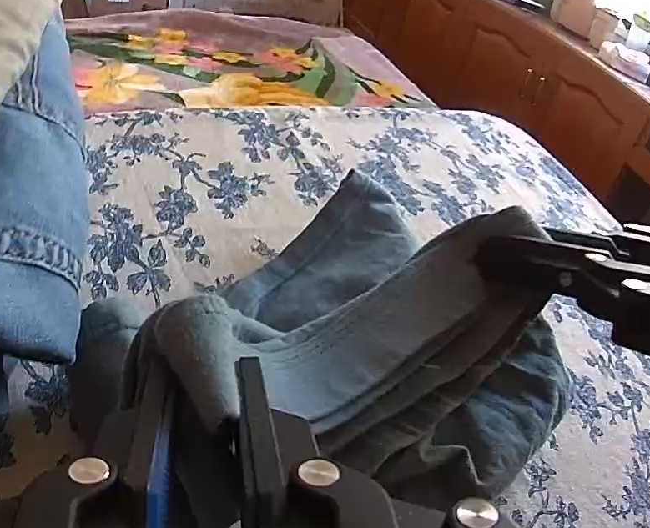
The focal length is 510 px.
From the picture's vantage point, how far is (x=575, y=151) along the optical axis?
4.399 ft

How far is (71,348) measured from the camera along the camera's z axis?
0.137 m

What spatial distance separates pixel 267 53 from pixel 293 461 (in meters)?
1.224

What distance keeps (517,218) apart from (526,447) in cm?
9.3

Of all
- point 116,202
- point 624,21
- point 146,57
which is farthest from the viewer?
point 624,21

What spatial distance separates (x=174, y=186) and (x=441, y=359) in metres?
0.193

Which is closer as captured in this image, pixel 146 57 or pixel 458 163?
pixel 458 163

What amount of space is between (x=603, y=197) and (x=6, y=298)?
147.5 centimetres

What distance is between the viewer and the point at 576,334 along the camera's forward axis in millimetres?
299

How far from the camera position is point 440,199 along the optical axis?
0.361m

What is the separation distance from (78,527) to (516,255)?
0.523 ft

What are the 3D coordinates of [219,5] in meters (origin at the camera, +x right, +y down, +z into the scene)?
(-0.375, -1.011, 1.806)

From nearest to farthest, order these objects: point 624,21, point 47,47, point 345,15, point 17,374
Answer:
point 17,374
point 47,47
point 624,21
point 345,15

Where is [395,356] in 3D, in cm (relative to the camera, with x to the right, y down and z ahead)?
(2.3, 2.9, 16.4)

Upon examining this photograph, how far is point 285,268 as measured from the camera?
0.255m

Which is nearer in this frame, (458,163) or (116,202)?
(116,202)

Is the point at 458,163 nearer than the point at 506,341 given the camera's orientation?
No

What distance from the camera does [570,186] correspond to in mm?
452

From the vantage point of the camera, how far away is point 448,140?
1.430ft

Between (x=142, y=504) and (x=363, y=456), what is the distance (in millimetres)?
114

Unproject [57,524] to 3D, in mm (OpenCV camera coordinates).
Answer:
(-35, 37, 57)

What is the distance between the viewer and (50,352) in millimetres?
127

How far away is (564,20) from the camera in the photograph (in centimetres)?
146.7
